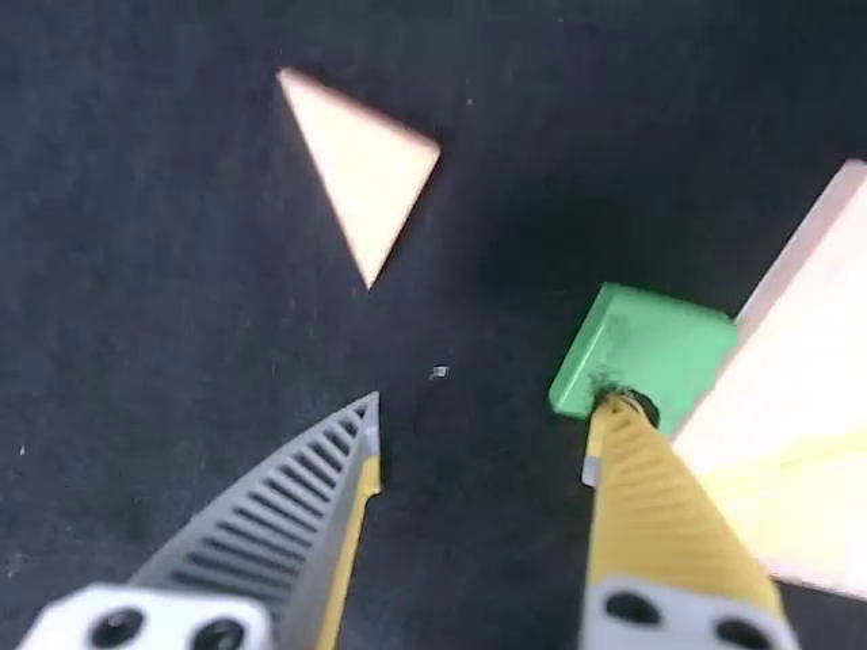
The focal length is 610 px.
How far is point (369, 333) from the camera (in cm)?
15.0
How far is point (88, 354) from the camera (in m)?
0.15
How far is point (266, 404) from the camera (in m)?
0.16
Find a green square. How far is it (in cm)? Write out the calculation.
Pixel: (649, 350)
Edges: (572, 344), (715, 383)
Span in the image = √((715 - 572)² + (383 - 344)²) = 148 px
Real span ≈ 3.5 cm
Depth = focal length × real span / span in the image = 610 × 3.5 / 148 = 14.4 cm
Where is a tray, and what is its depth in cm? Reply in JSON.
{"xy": [813, 381], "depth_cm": 15.4}
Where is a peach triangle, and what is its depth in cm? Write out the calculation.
Pixel: (363, 163)
Edges: (321, 181), (424, 136)
Span in the image = √((424 - 321)² + (181 - 136)²) = 112 px
Real span ≈ 2.3 cm
Depth = focal length × real span / span in the image = 610 × 2.3 / 112 = 12.5 cm
